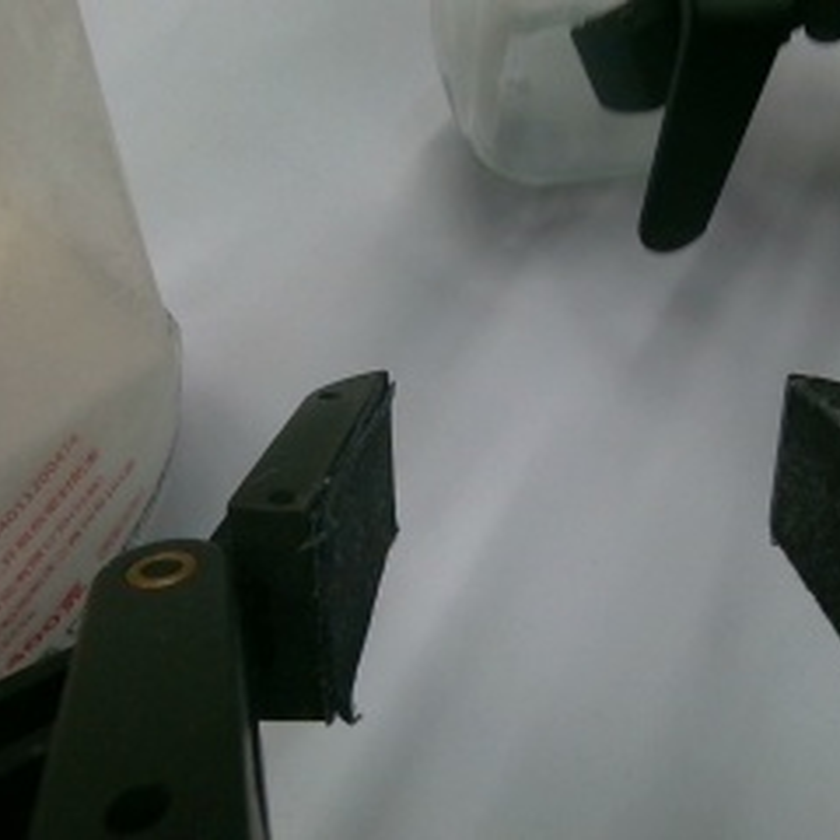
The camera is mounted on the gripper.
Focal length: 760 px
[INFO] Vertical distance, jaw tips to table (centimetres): 8.0
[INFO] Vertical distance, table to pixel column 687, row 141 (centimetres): 6.5
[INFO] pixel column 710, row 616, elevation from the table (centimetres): 0.0
